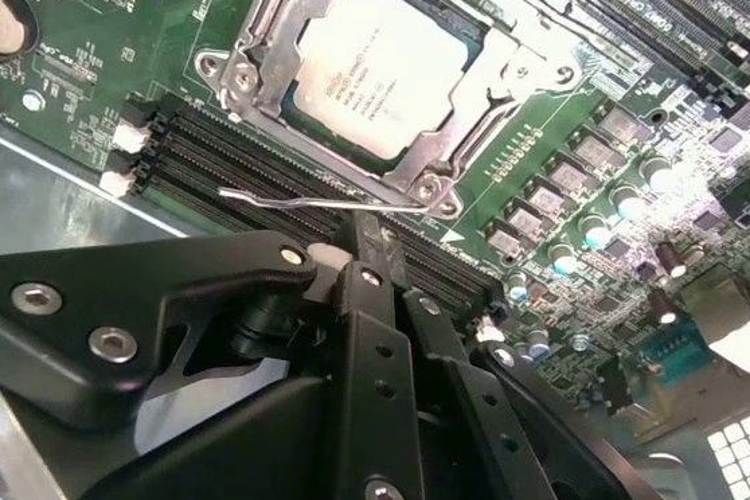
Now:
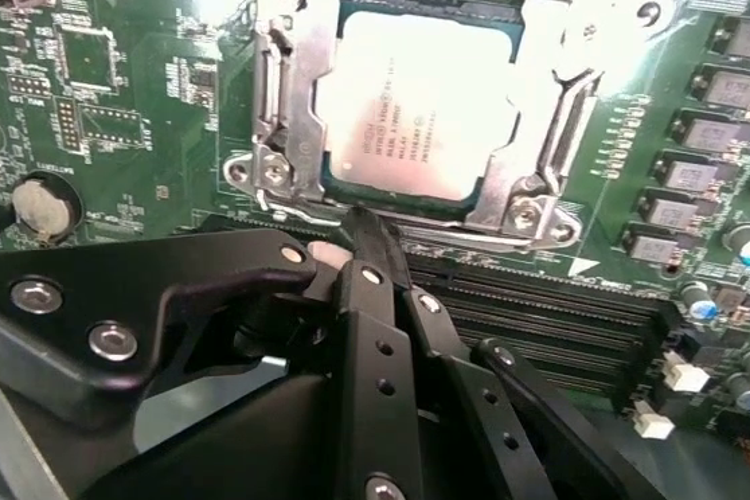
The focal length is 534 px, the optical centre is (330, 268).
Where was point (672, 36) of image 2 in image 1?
[572, 97]
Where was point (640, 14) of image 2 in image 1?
[559, 71]
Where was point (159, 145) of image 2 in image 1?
[140, 11]
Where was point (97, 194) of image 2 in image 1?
[58, 30]
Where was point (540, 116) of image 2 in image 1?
[467, 119]
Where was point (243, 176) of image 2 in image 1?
[212, 71]
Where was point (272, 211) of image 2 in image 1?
[228, 111]
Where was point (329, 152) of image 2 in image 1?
[298, 82]
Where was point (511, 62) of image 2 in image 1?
[462, 70]
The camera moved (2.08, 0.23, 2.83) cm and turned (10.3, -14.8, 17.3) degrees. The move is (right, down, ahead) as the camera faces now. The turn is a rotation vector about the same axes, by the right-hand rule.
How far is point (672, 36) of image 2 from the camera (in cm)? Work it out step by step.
In image 1: (572, 97)
Lens distortion: small
Corrected for the turn = (572, 97) rotated by (-10.3, 14.8, -17.3) degrees = (684, 89)
Disparity in y = 89 - 36 = 53 px
Pixels from centre = 89 - 268 = -179 px
Depth = (focal length * move down - pixels from centre * move ahead) / disparity = (534 * 0.23 - (-179) * 2.83) / 53 = (122.82 - (-506.57)) / 53 = 629.39 / 53 = 11.9 cm
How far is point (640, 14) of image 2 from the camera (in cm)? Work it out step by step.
In image 1: (559, 71)
Lens distortion: small
Corrected for the turn = (559, 71) rotated by (-10.3, 14.8, -17.3) degrees = (658, 70)
Disparity in y = 70 - 14 = 56 px
Pixels from centre = 70 - 268 = -198 px
Depth = (focal length * move down - pixels from centre * move ahead) / disparity = (534 * 0.23 - (-198) * 2.83) / 56 = (122.82 - (-560.34)) / 56 = 683.16 / 56 = 12.2 cm
